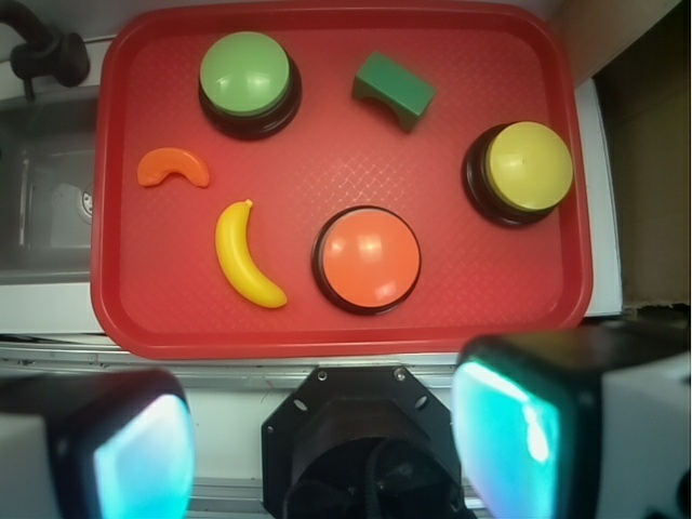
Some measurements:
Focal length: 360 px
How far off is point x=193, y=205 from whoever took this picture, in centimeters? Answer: I'd estimate 30.0 cm.
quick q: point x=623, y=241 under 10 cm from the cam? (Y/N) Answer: N
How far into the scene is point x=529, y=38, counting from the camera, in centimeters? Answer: Somewhere near 31.7 cm.
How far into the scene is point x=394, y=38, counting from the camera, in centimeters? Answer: About 31.6 cm.
